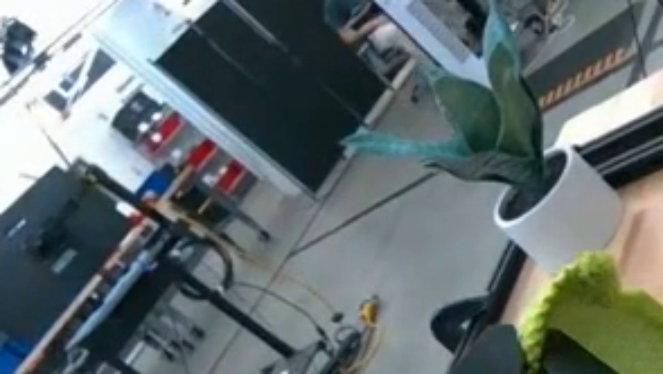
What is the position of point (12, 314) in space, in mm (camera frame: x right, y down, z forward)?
(-1188, 490, 2983)

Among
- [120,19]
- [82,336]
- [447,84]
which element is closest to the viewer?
[447,84]

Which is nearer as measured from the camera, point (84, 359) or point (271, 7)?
point (84, 359)

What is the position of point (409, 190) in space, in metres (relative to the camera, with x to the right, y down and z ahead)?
(0.470, 0.021, 4.287)

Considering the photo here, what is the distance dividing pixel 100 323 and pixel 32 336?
24.4cm

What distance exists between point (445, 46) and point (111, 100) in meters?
2.444

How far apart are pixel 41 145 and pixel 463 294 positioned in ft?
10.084

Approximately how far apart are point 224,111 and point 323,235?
111.9 centimetres

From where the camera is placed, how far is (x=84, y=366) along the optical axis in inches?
123.85

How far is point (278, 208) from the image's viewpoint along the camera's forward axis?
583.1cm

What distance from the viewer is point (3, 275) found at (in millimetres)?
3016

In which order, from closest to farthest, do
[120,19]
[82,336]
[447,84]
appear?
[447,84] < [82,336] < [120,19]

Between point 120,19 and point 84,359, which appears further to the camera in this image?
point 120,19

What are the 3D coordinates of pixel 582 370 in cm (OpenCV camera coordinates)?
(3.0, 2.2, 8.3)

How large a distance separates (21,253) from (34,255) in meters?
0.047

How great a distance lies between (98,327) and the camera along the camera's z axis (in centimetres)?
310.6

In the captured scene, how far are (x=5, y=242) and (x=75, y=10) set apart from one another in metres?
2.254

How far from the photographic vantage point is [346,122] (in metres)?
5.494

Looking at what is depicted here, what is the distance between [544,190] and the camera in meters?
0.644

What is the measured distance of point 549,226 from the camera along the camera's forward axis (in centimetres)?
61.5

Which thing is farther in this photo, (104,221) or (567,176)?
(104,221)

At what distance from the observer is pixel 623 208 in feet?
2.086

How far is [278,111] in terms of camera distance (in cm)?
538.1
